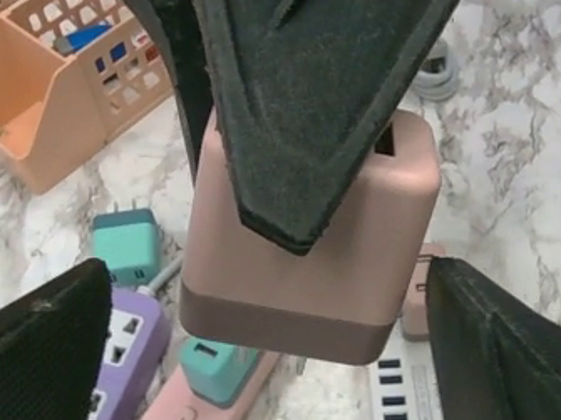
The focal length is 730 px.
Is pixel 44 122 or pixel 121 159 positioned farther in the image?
pixel 121 159

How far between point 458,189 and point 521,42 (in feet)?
0.56

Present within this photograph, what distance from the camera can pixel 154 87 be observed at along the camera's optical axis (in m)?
0.57

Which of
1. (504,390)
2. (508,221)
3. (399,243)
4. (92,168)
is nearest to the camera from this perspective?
(504,390)

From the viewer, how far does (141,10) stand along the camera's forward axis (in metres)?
0.19

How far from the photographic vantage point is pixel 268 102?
0.371 feet

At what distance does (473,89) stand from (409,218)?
480mm

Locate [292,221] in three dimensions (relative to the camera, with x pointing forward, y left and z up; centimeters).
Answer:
(10.8, -0.2, -0.2)

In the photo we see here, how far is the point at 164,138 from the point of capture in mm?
568

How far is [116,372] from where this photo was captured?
42.2 centimetres

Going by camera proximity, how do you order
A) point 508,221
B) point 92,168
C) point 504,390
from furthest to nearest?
point 92,168 → point 508,221 → point 504,390

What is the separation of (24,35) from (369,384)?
0.34m

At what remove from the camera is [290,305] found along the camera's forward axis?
13.3 cm

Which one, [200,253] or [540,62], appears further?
[540,62]

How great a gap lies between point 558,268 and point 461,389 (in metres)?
0.39

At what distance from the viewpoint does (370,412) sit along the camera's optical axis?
1.334ft

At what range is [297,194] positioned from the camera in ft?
0.36

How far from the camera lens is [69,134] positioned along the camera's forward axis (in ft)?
1.74

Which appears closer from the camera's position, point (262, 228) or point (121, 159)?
point (262, 228)

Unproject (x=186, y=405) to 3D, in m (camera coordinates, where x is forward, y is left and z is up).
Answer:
(0.408, 0.052, -0.109)

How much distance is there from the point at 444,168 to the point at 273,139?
1.431ft

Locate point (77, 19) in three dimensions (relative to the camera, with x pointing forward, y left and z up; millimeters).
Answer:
(582, 162, 154)

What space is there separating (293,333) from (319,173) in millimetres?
41
